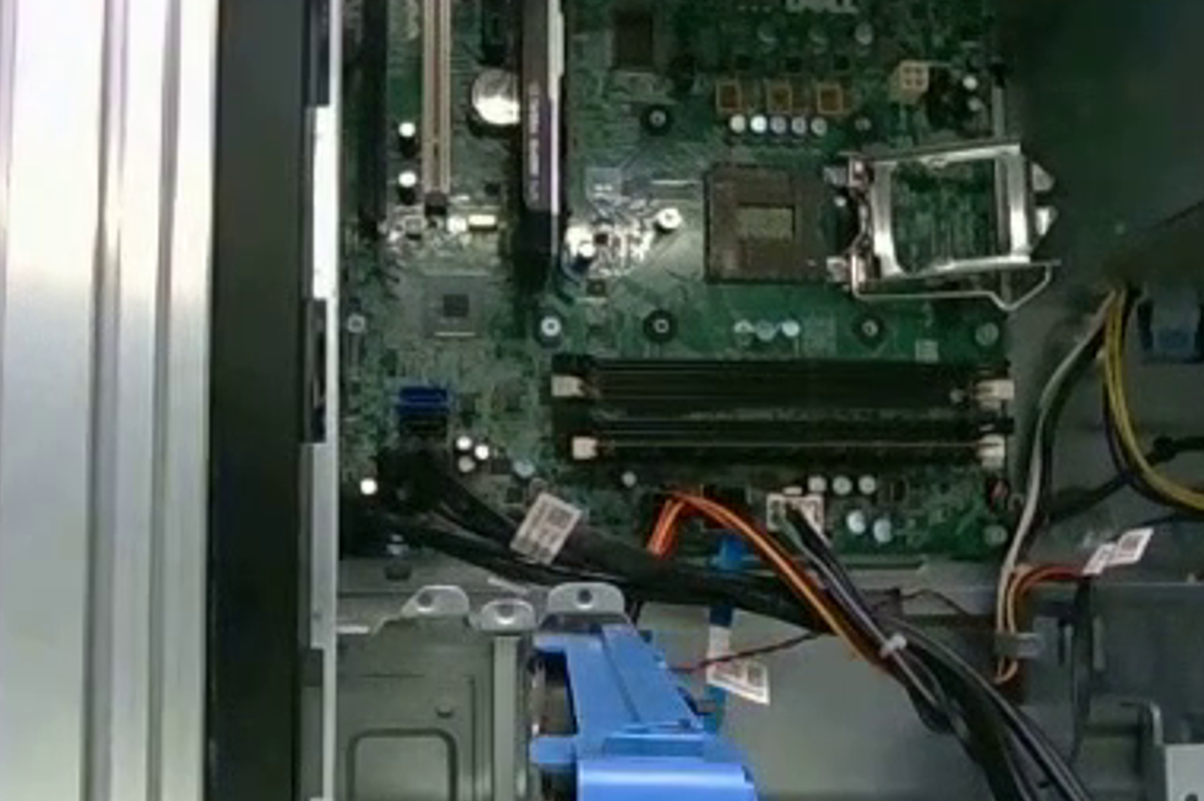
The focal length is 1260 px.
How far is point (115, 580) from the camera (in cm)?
43.1
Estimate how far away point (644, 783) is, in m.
0.13
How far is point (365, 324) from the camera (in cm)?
43.0
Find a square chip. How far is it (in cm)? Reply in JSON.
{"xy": [765, 213], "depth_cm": 44.7}
